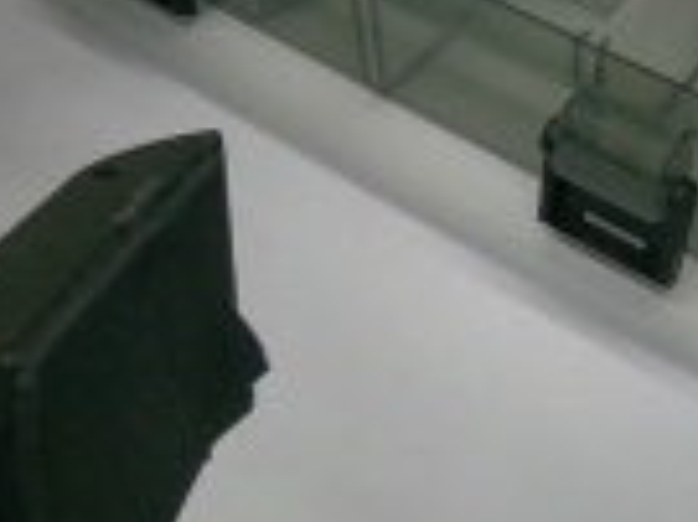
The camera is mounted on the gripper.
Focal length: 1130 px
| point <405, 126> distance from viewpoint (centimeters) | 22.2 |
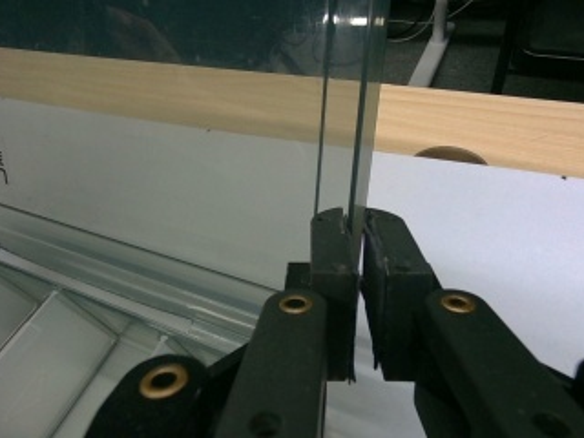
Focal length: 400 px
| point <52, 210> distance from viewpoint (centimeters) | 17.8 |
